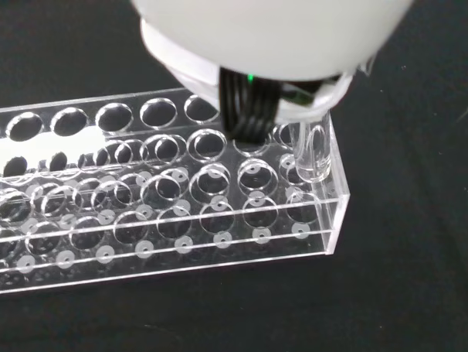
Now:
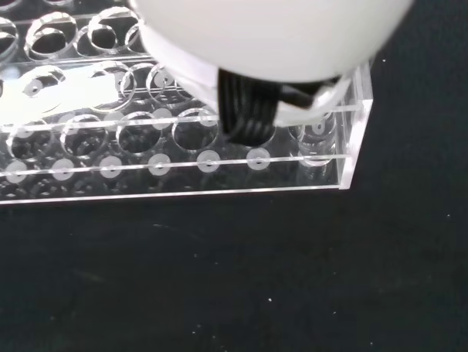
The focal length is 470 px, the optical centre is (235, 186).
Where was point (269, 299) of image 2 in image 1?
out of view
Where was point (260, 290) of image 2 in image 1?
out of view
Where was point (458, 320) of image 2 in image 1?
out of view
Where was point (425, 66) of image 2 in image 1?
[364, 198]
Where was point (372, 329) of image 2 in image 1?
out of view
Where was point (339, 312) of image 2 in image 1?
out of view
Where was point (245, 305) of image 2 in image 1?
out of view
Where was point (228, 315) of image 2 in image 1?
out of view
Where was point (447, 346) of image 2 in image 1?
out of view
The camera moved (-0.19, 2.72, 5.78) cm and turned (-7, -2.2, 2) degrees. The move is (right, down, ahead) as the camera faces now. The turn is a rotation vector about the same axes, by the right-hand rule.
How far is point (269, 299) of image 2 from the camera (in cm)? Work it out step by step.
Match in image 1: out of view, so can't triangulate
Estimated depth ≈ 19.9 cm
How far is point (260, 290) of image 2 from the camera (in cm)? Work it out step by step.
Match in image 1: out of view, so can't triangulate
Estimated depth ≈ 20.1 cm
